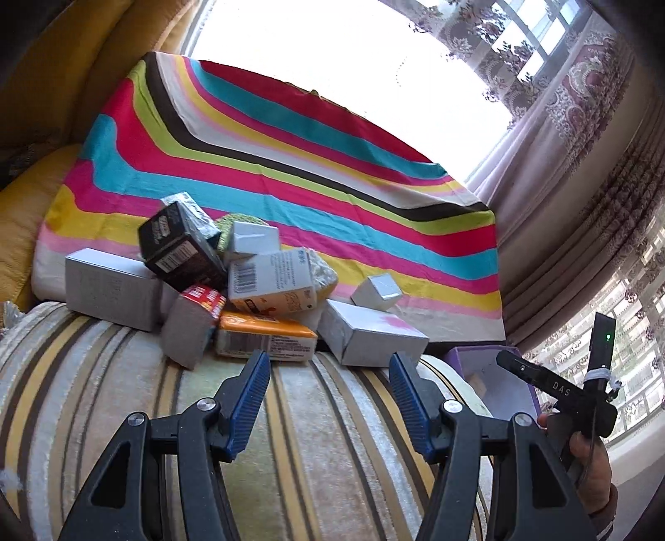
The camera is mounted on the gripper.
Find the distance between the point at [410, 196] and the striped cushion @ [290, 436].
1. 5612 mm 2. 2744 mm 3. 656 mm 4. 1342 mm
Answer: 3.
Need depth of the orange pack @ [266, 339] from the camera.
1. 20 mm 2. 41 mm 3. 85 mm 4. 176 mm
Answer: 4.
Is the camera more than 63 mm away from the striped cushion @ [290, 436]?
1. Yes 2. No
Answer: 1.
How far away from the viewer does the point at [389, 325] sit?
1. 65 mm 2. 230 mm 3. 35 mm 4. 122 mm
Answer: 2.
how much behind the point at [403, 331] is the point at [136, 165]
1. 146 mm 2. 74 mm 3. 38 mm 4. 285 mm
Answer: 3.
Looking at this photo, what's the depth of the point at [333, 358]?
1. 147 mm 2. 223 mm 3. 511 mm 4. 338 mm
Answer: 2.
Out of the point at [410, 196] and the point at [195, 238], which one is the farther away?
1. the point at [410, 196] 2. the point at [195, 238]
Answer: 1.
